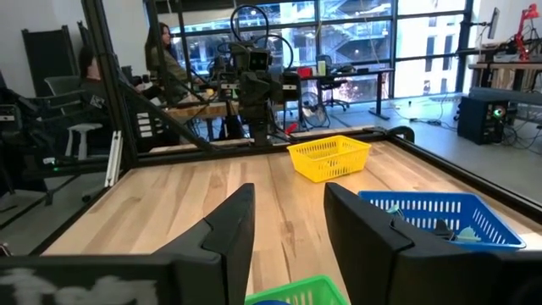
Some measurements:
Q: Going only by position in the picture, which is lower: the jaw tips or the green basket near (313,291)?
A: the green basket near (313,291)
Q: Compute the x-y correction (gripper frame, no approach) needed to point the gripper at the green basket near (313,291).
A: 29 mm to the right; 148 mm down
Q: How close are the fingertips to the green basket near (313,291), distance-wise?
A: 176 mm
